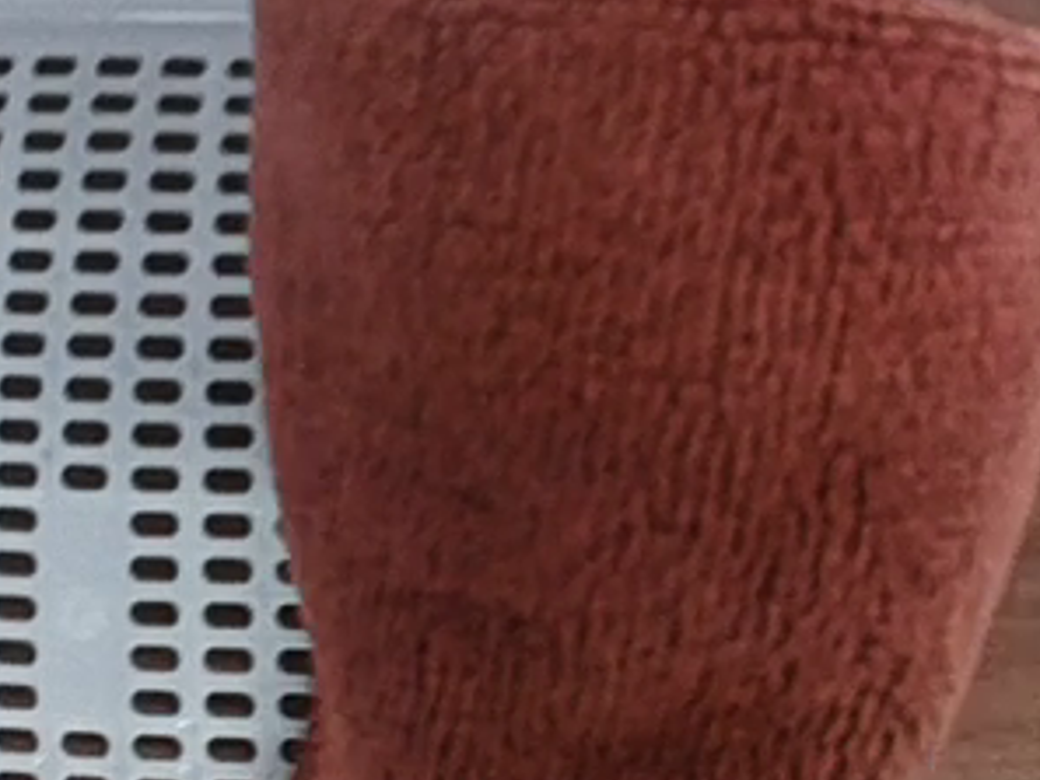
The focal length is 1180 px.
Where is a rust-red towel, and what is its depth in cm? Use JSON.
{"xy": [663, 232], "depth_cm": 6.2}
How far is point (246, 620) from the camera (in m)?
0.237
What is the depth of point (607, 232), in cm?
6.2
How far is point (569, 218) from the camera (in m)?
0.063
